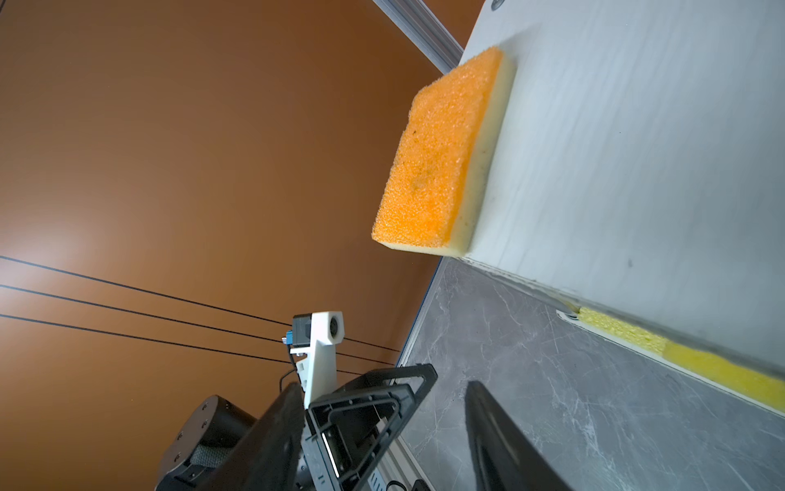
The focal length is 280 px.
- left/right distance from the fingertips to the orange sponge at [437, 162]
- 0.034 meters to the right
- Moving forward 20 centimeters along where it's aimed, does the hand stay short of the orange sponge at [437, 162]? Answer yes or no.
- No
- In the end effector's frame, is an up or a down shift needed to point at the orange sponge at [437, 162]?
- Up
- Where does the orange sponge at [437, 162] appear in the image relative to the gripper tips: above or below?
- Above
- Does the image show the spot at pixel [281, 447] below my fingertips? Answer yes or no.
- Yes
